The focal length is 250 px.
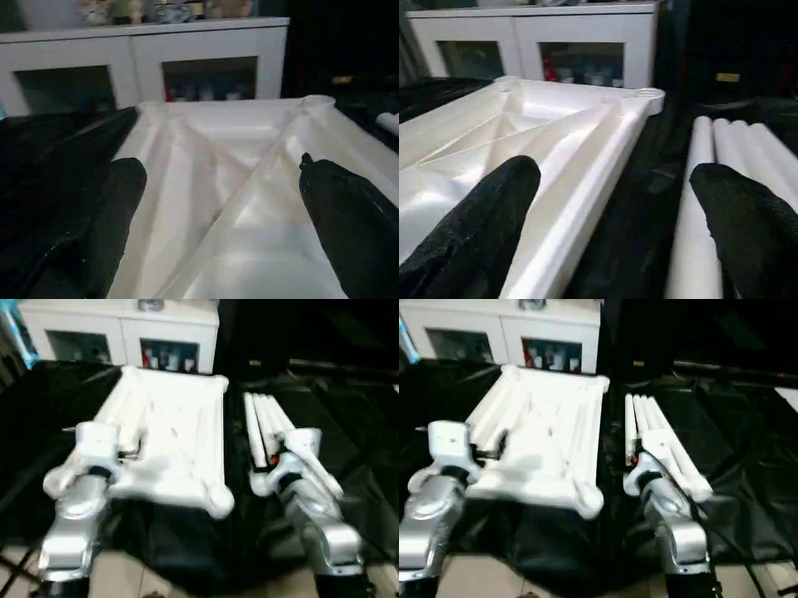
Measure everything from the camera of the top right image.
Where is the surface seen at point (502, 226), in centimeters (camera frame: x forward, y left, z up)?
(7.0, 2.7, -2.1)

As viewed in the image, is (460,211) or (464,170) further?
(464,170)

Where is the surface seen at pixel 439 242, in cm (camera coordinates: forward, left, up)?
(5.6, 3.6, -2.1)

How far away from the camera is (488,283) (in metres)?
0.064

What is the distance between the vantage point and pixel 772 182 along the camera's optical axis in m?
0.319

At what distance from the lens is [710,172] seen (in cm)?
9.1

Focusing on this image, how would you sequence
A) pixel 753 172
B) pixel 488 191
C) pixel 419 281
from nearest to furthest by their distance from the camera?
pixel 419 281
pixel 488 191
pixel 753 172

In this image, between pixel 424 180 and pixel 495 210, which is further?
pixel 424 180

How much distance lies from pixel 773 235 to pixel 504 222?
7.2 cm

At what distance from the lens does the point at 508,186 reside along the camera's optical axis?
7.6cm

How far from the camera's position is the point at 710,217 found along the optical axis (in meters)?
0.086

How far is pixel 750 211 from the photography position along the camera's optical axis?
7.0 centimetres

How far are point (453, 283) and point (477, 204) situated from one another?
2.0cm

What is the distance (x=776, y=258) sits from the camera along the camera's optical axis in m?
0.060

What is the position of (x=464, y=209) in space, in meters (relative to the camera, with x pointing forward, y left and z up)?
(0.065, 0.035, -0.015)

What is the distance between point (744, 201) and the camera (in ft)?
0.240

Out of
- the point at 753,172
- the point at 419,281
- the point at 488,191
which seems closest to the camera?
the point at 419,281

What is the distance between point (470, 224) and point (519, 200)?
2.1 centimetres

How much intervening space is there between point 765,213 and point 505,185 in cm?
7.5

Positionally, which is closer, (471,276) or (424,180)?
(471,276)

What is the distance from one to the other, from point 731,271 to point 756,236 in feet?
0.049

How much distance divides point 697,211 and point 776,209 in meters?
0.223

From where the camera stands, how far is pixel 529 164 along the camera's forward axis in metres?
0.090
